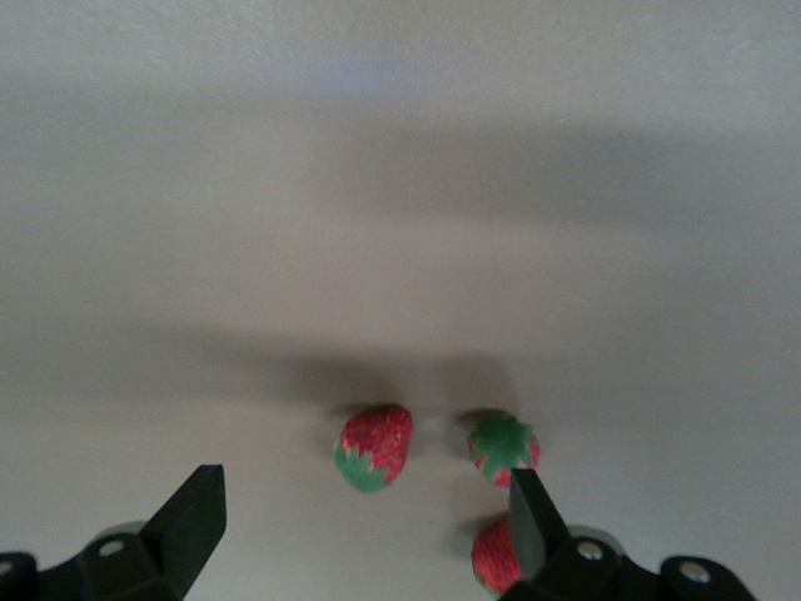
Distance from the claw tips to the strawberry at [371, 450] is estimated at 41 mm.
